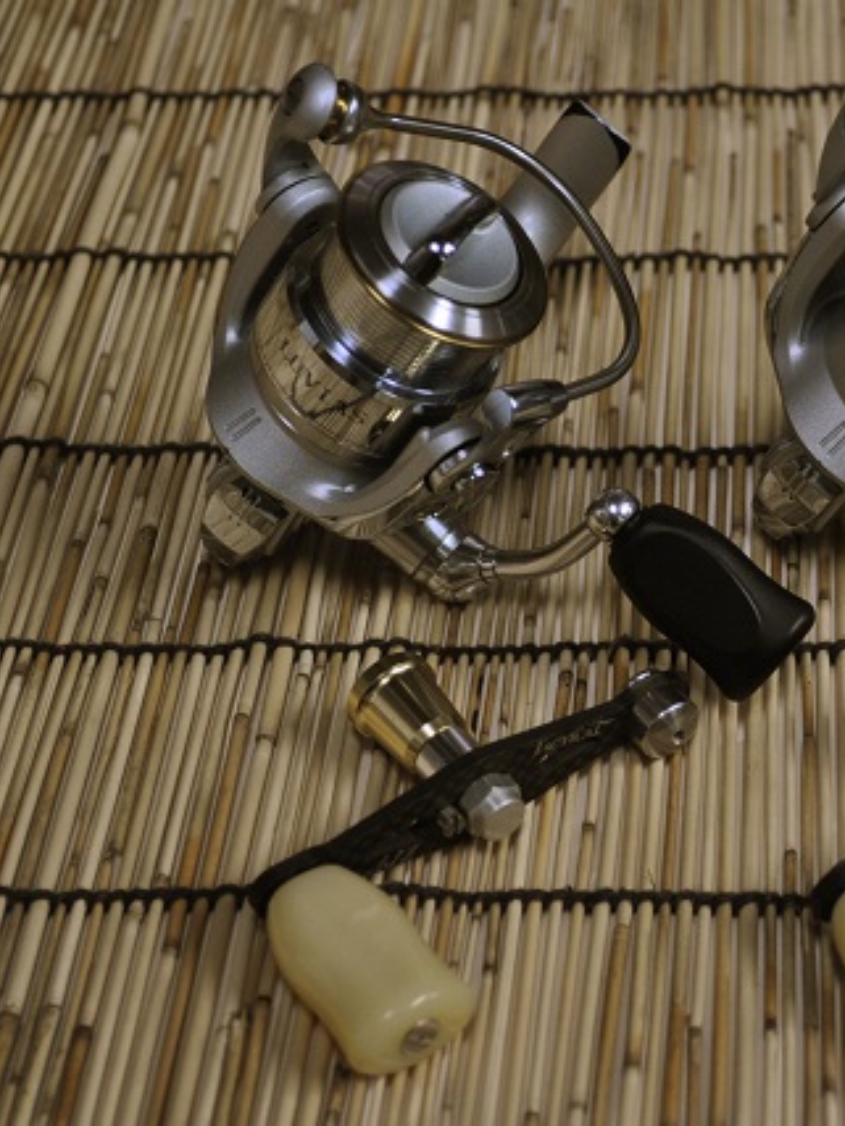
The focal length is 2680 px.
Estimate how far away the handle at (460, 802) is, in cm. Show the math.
Edges: (670, 671), (356, 1074)
Physical size ≈ 9.8 cm
Apparent size = √((670 − 356)² + (1074 − 671)²) = 511 px
Distance = focal length × physical size / apparent size = 2680 × 9.8 / 511 = 51.4 cm
